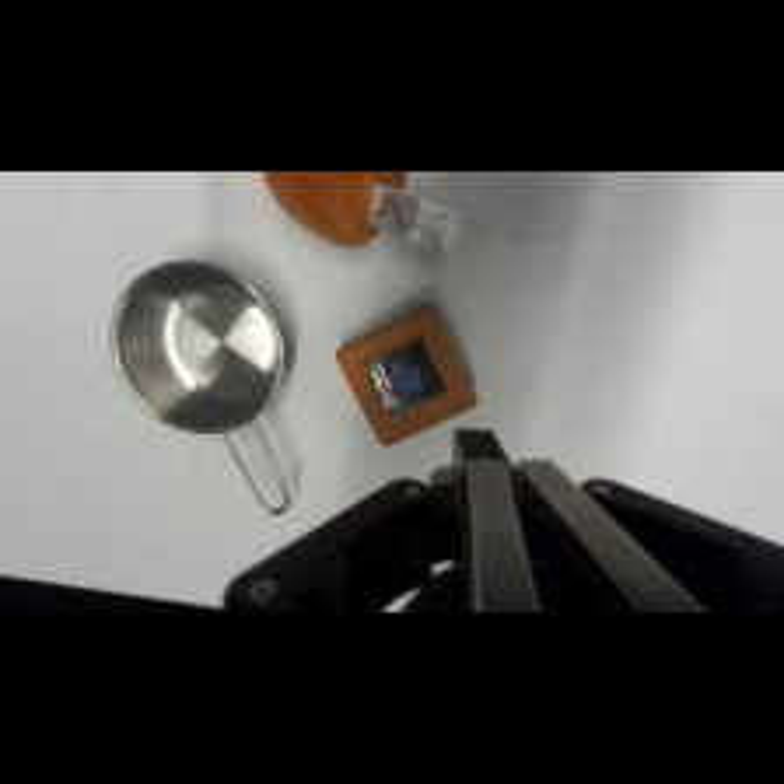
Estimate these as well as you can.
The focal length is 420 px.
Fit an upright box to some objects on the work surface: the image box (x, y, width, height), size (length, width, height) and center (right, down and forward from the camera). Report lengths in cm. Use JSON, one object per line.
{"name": "stainless steel measuring cup", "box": [112, 262, 178, 252], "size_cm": [19.9, 12.9, 4.6], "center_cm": [-13.1, -1.4, 36.4]}

